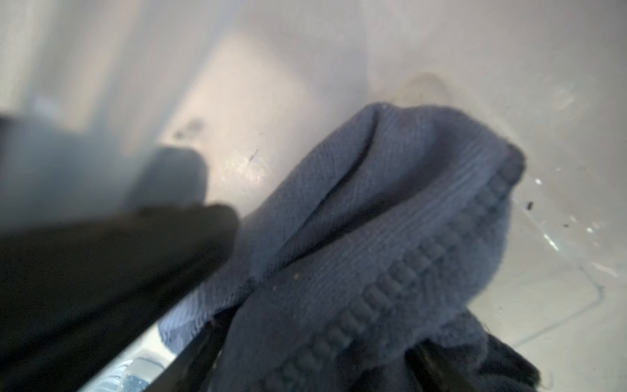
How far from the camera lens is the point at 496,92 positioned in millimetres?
78

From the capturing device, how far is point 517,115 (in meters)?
0.080

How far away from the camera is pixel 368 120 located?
0.272 feet

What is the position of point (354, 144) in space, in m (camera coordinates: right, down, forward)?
(0.017, -0.018, 0.084)

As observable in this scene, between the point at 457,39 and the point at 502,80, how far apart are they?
0.021 metres

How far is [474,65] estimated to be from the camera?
7.7 cm

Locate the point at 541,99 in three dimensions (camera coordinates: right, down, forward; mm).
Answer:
(81, -31, 77)

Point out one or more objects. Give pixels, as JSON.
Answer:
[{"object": "grey-blue cloth", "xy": [390, 220]}]

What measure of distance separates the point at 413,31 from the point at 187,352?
0.123 m

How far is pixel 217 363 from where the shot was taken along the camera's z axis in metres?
0.069

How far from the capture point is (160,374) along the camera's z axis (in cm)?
6.1

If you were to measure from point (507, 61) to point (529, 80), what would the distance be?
1.0 centimetres

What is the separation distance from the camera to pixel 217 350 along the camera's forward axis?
0.235 ft

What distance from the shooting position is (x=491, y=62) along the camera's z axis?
0.076 m
